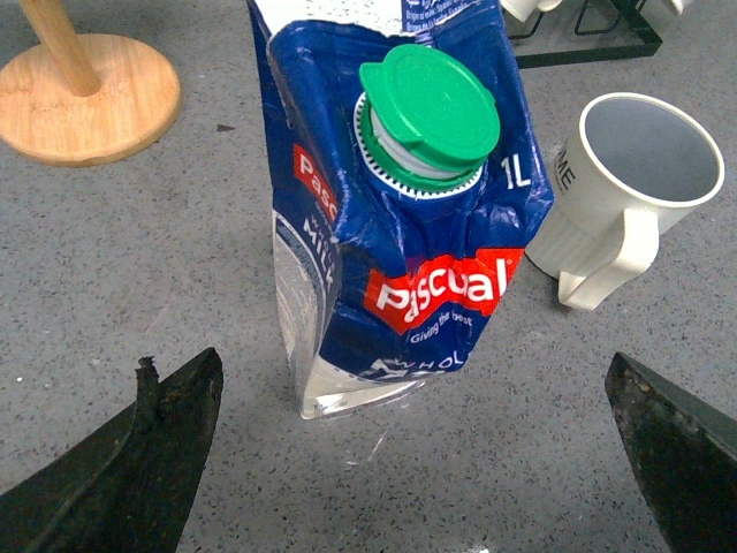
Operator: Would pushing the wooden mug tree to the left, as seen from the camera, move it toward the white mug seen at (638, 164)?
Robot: no
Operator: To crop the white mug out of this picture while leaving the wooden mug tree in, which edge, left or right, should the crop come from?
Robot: right
